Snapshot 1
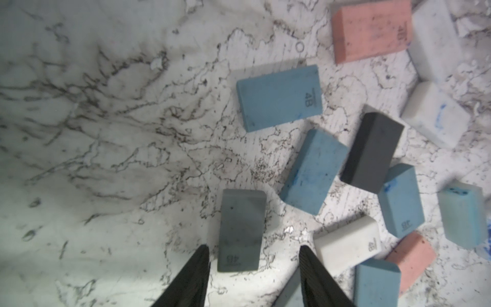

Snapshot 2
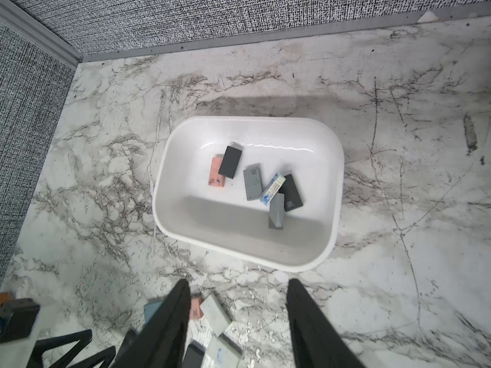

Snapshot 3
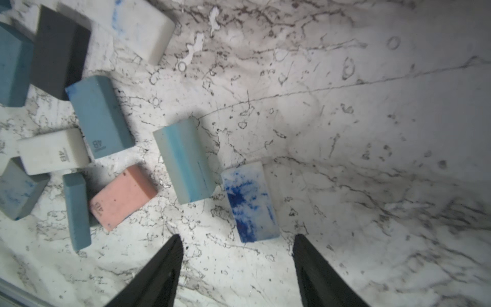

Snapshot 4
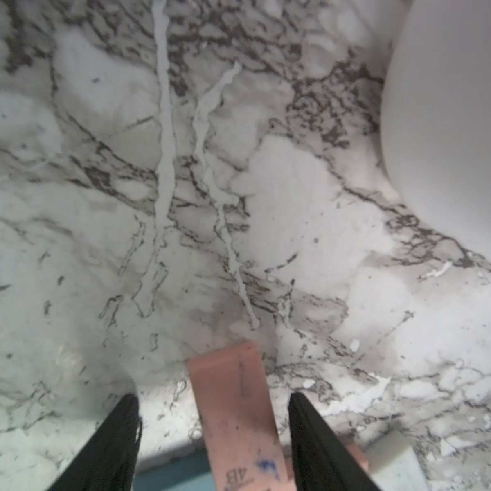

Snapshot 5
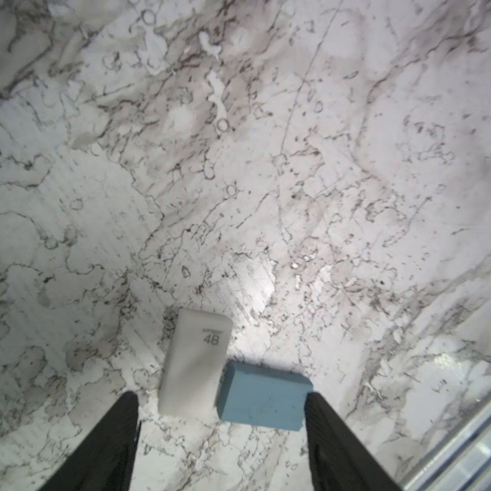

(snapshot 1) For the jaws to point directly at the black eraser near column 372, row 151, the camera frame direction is up.
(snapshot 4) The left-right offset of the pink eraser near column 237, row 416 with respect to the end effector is 9 millimeters right.
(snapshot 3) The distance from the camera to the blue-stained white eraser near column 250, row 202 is 104 millimeters.
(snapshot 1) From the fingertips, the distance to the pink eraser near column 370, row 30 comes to 129 millimeters.
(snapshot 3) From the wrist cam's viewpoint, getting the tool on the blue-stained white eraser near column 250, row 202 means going up.
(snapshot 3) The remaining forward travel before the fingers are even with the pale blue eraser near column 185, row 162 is 24 millimeters.
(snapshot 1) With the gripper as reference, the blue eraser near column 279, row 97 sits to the right.
